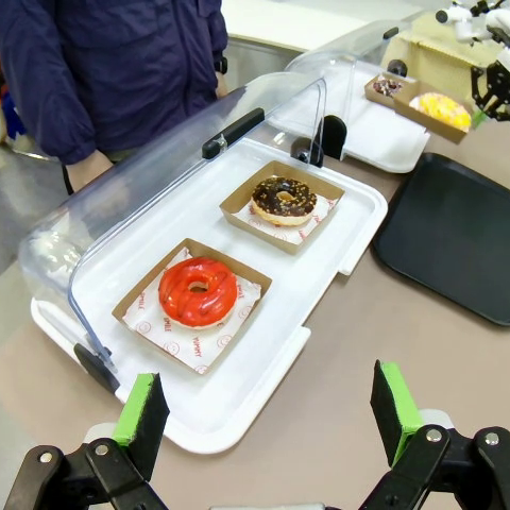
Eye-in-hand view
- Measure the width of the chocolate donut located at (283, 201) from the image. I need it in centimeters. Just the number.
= 8.8
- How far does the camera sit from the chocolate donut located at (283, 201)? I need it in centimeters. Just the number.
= 54.4
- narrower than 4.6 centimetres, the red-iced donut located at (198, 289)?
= No.
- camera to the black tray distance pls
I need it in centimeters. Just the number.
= 55.2
